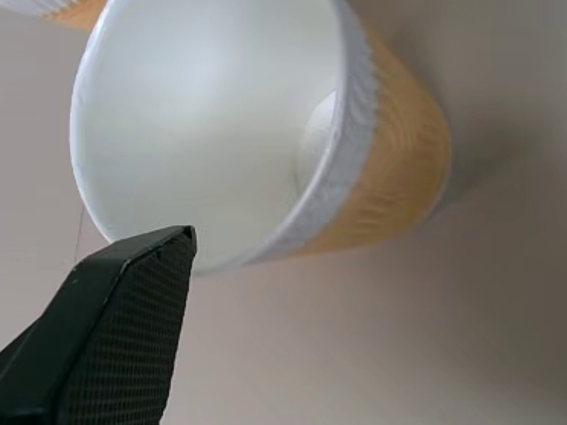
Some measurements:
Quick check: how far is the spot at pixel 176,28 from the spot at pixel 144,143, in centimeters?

3 centimeters

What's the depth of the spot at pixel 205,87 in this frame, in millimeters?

163 millimeters

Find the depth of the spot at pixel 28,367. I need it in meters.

0.06 meters

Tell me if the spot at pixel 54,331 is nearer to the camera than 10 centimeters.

yes

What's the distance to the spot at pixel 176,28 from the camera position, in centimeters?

15 centimeters

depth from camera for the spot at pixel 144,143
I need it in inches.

6 inches

